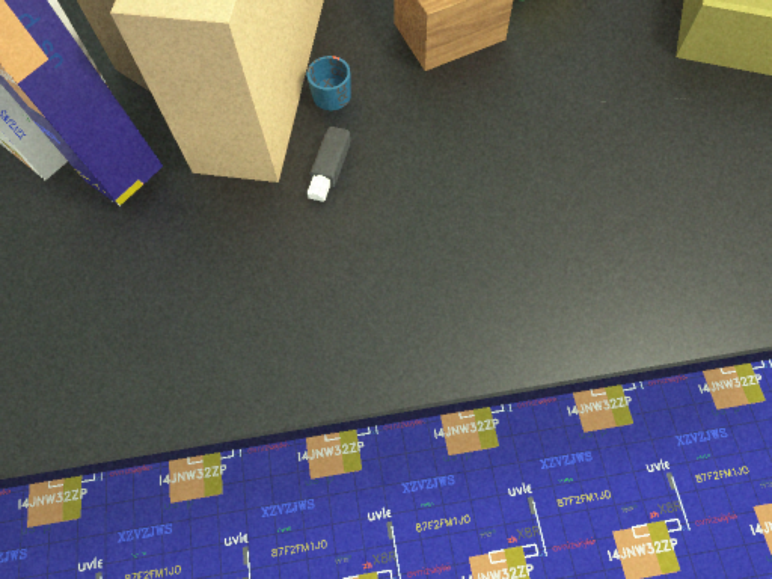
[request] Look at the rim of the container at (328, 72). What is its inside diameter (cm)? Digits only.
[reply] 2.8
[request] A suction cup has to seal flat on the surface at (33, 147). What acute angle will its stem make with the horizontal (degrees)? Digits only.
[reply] 0
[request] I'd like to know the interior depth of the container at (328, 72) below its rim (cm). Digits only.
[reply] 2.0
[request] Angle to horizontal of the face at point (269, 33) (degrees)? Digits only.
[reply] 90
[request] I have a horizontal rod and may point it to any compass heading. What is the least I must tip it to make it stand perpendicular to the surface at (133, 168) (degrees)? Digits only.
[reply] 12
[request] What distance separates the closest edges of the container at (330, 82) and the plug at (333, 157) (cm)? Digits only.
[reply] 2.4
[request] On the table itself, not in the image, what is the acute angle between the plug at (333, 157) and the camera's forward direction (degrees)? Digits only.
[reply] 19
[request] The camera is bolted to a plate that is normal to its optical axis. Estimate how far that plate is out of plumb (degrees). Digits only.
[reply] 66
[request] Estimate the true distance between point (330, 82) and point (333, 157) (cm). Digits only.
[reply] 7.8
